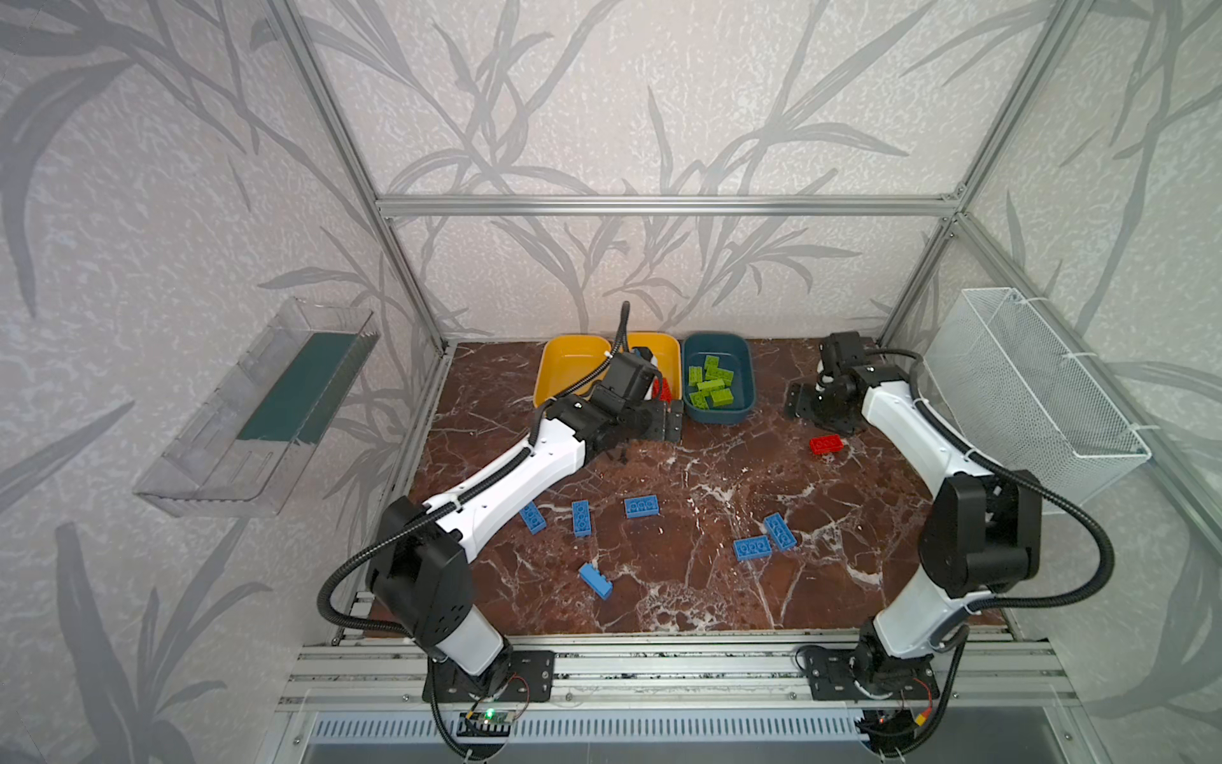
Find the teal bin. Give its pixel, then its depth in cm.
(732, 414), 107.7 cm
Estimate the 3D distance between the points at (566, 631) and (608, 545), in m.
0.162
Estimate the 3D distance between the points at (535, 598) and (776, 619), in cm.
42.1
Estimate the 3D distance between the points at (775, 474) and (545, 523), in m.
0.482
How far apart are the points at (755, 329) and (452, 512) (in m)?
0.969
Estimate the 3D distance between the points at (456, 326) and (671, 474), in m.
0.696
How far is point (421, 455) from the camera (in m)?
1.021
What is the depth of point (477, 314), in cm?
120.8
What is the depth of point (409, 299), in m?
1.118
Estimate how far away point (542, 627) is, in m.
0.802
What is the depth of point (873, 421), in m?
0.633
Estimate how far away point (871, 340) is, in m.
1.247
